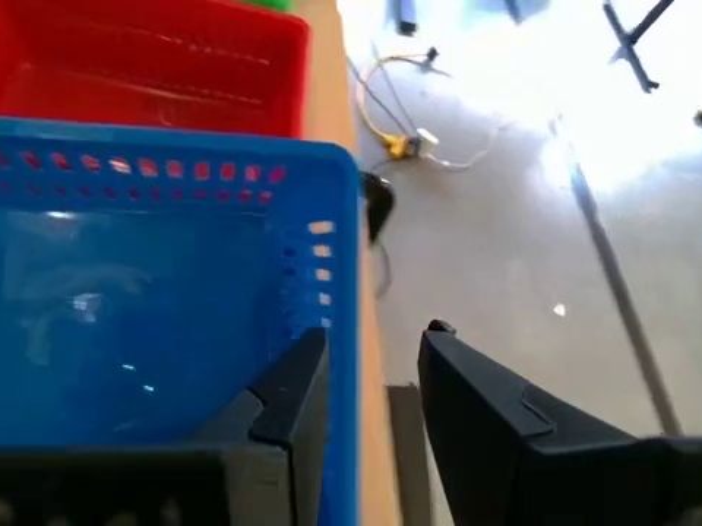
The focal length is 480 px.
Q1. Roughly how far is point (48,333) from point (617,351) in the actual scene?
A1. 1760 mm

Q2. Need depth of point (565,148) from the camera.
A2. 2075 mm

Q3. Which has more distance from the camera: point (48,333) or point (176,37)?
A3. point (176,37)

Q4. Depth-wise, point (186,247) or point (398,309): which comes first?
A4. point (186,247)

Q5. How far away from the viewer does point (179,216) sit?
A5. 168 mm

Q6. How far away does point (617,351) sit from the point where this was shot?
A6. 1591 mm

